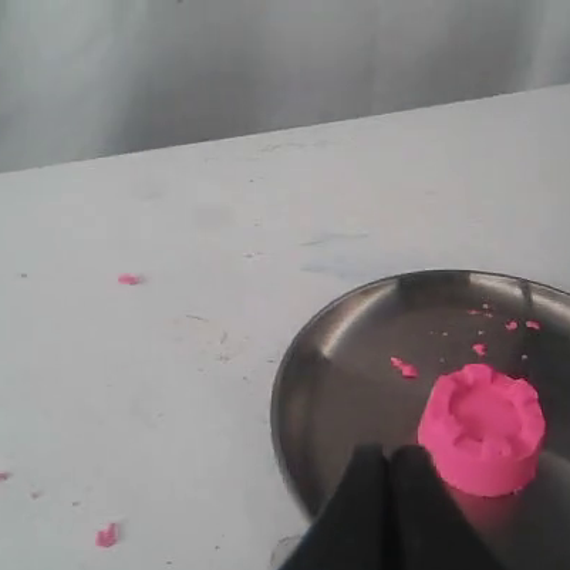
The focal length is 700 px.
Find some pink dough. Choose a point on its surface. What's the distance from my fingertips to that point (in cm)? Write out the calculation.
Where the fingertips would meet: pixel (387, 496), depth ≈ 12.0 cm
Pink dough: pixel (482, 427), depth ≈ 35.8 cm
Ahead = object depth − fingertip depth = 35.8 − 12.0 = 23.8 cm
Right of the fingertips ≈ 5.2 cm
Down from the fingertips ≈ 2.8 cm
Total distance = √(ahead² + right² + down²) = √(23.8² + 5.2² + 2.8²) = 24.5 cm
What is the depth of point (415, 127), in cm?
69.9
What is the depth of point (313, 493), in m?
0.342
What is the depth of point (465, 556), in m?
0.081
